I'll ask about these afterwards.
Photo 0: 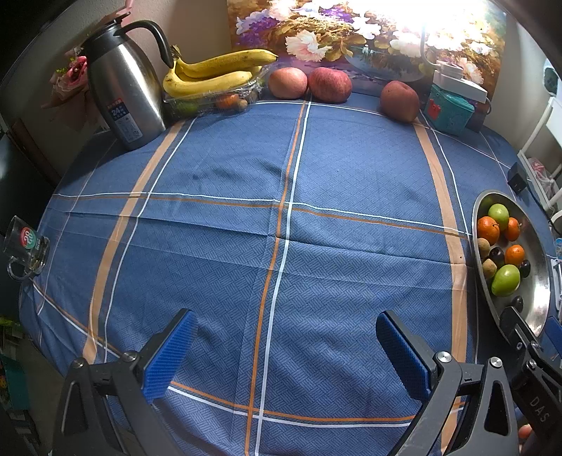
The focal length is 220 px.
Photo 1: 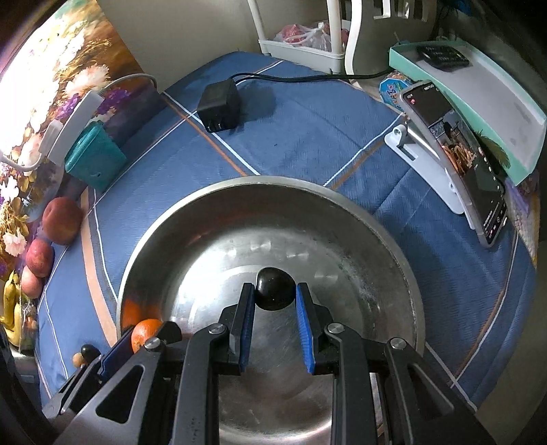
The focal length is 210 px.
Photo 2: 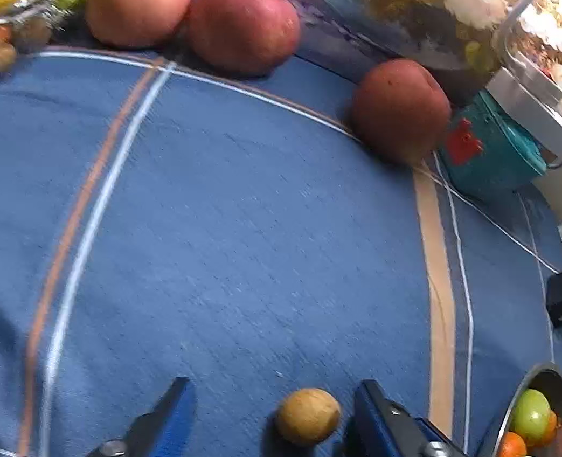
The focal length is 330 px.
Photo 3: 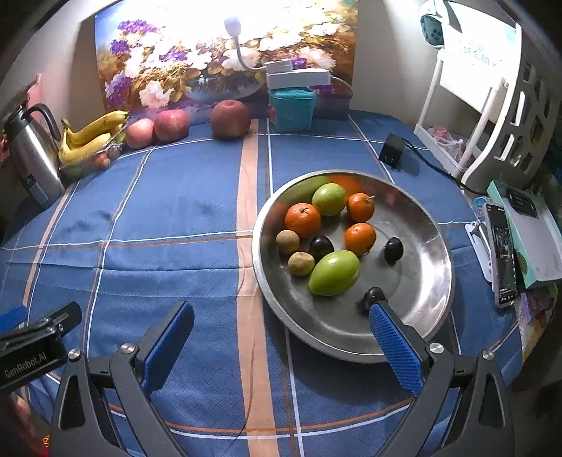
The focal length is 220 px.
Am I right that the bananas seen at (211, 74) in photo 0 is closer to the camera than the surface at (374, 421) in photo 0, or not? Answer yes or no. no
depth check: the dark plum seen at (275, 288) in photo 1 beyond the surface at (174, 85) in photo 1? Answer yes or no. no
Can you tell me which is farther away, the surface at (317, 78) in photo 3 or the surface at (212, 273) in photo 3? surface at (317, 78) in photo 3
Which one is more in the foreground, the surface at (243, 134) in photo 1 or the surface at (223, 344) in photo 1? surface at (223, 344) in photo 1
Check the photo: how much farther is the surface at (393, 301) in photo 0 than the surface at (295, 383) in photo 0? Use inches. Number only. 1.0
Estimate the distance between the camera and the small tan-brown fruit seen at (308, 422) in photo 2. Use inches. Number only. 4.3
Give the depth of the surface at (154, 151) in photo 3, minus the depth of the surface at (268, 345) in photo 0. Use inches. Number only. 6.8
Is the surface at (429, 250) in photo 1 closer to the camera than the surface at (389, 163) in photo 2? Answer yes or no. yes
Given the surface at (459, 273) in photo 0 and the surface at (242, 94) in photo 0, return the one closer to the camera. surface at (459, 273) in photo 0
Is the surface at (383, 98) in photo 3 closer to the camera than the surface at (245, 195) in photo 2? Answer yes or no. no
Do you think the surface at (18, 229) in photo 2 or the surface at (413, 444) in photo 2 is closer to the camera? surface at (413, 444) in photo 2
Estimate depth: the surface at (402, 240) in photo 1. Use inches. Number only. 5.8
